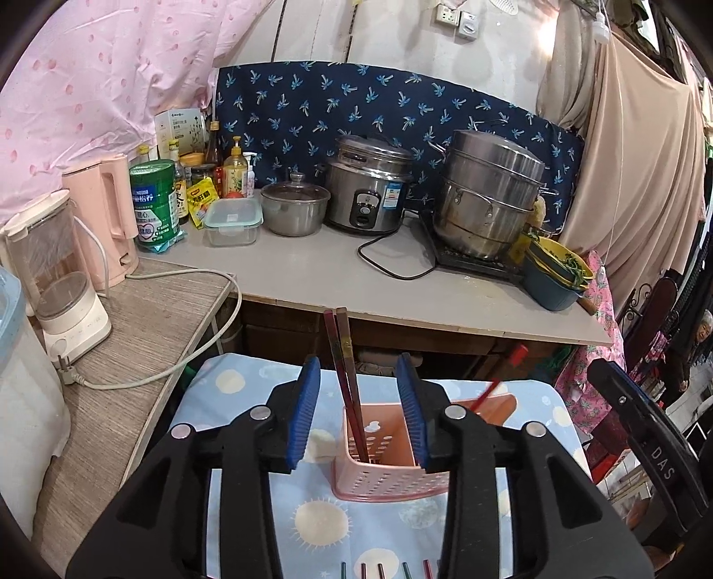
lens-to-point (566, 436) distance (cm):
34
measured depth of the shiny stainless-steel stacked steamer pot at (488, 196) (cm):
58
point (351, 59) depth (cm):
76
